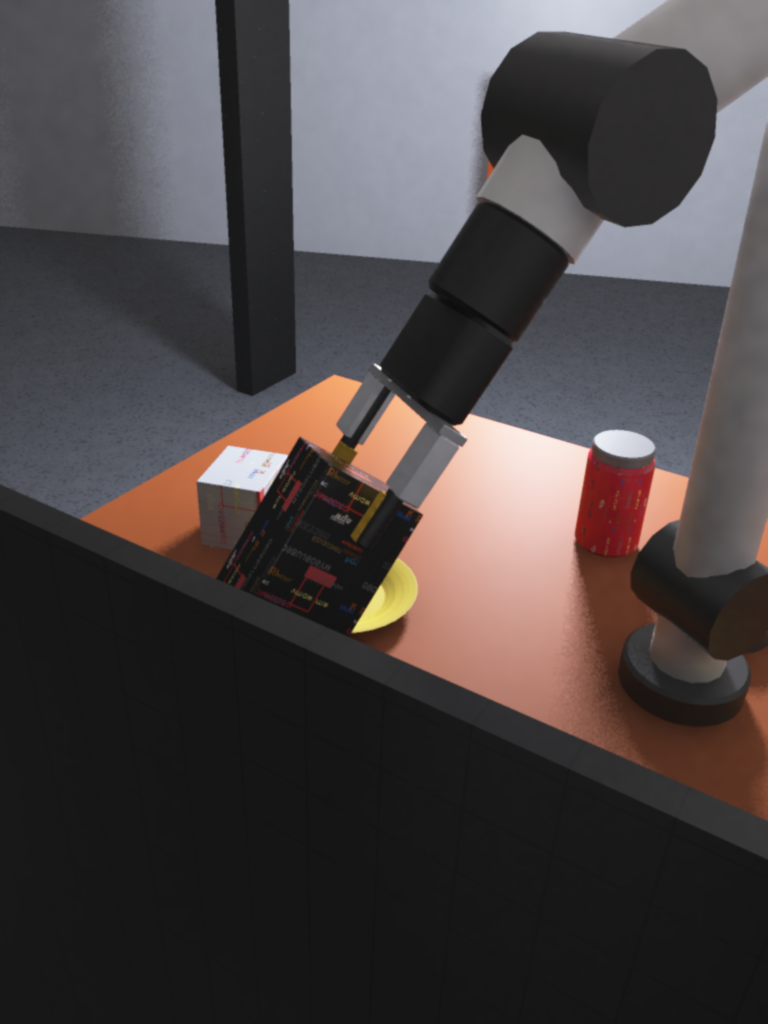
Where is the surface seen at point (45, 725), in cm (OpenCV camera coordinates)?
(-24.7, 15.6, 67.1)

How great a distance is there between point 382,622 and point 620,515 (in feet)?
1.032

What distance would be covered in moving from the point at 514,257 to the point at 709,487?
336mm

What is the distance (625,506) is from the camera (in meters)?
1.055

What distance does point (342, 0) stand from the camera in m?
3.936

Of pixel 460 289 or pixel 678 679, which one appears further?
pixel 678 679

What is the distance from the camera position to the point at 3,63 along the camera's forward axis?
431.7cm

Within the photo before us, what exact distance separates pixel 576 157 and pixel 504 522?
0.697 metres

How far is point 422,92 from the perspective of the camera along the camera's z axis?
160.21 inches

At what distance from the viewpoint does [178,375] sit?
321.4cm

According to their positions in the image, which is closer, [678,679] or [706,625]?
[706,625]

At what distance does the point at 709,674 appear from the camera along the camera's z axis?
860 millimetres

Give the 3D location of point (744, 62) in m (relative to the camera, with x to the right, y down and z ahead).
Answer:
(0.206, -0.257, 0.526)

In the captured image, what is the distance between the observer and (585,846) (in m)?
0.422

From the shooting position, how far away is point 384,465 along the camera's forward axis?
1274 millimetres

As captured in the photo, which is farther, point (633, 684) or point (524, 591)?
point (524, 591)

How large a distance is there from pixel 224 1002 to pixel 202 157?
4.277 metres

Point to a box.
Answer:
(317, 541)
